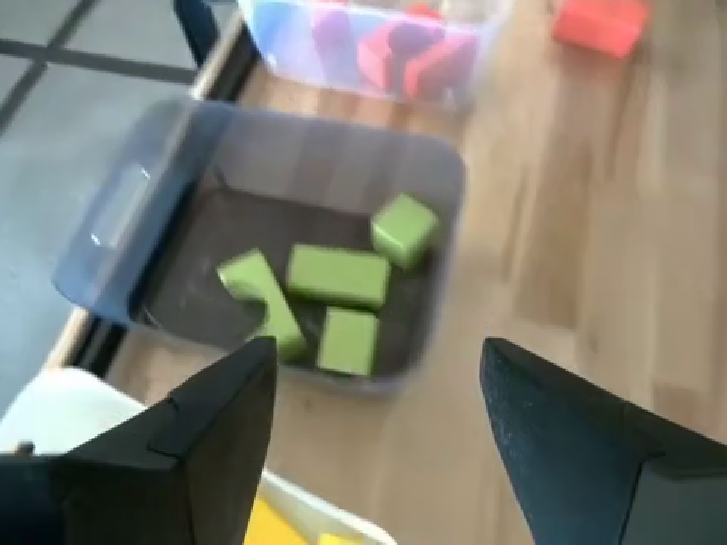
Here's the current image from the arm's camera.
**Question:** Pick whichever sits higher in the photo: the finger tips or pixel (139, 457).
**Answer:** The finger tips.

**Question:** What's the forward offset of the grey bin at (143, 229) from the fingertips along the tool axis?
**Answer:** Roughly 21.0 centimeters.

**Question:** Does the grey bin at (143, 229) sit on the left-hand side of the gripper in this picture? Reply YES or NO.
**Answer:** YES

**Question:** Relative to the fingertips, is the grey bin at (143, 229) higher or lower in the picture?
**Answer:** Higher.

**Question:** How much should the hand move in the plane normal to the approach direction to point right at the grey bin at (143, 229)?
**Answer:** 14.0 centimeters to the left, 2.3 centimeters down.

